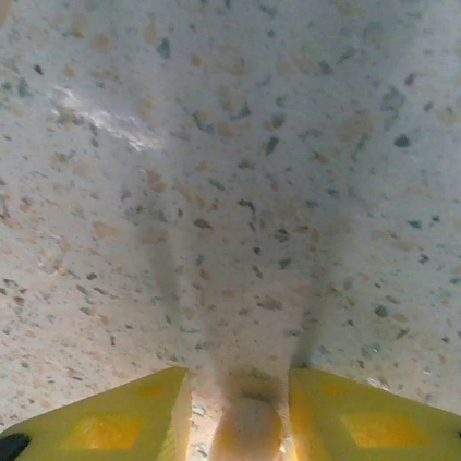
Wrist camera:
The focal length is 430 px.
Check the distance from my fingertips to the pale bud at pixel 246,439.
1.0 centimeters
